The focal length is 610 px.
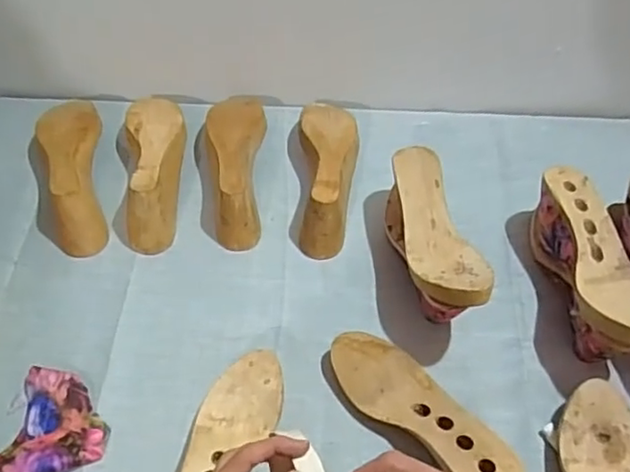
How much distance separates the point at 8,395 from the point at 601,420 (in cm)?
65.8

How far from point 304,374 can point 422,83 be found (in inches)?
22.43

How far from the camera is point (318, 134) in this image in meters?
0.83

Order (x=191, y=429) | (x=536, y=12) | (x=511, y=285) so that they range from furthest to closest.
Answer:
(x=536, y=12) > (x=511, y=285) > (x=191, y=429)

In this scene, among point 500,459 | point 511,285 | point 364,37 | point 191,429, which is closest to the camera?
point 500,459

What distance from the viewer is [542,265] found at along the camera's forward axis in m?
0.81

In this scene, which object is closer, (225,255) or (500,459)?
(500,459)

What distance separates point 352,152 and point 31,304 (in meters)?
0.45

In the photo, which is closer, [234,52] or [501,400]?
[501,400]

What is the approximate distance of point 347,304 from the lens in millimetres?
774

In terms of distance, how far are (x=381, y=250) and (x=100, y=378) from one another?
38.3cm

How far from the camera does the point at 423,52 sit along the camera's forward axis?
1.03 m

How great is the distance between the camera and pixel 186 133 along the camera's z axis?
2.854 ft

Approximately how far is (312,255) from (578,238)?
1.071 ft

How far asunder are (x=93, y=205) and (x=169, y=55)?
0.35 meters

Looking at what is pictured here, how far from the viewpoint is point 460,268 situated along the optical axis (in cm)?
68.5

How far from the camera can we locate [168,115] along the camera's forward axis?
86.4 cm

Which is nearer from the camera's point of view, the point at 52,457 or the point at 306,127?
the point at 52,457

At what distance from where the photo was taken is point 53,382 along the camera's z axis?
0.69 meters

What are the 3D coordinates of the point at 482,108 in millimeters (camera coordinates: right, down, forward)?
(280, -214, 1017)

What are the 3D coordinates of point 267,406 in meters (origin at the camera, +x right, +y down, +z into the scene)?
(-0.052, 0.189, 0.675)

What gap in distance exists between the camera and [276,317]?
2.489ft

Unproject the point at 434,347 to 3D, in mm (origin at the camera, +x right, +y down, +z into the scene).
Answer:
(146, 137, 746)
